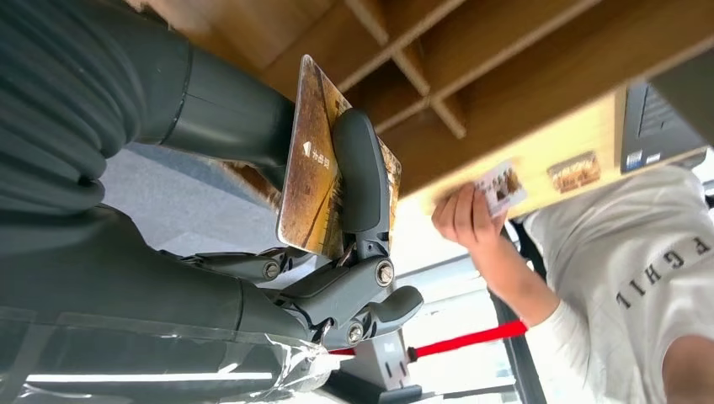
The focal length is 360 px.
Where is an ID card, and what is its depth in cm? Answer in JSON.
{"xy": [500, 186], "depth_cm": 45.2}
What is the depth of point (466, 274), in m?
3.51
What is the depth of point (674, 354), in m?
0.63
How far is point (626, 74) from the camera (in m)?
0.13
